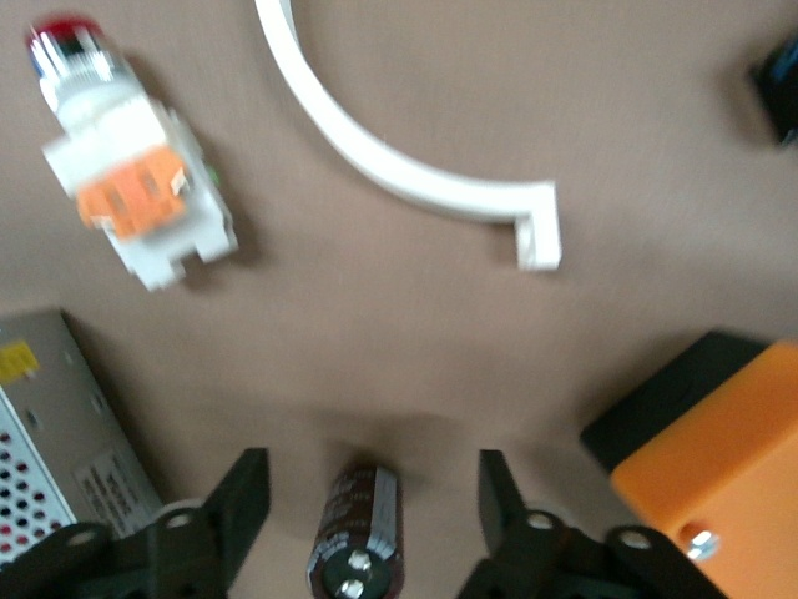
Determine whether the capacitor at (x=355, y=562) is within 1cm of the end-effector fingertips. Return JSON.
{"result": false}
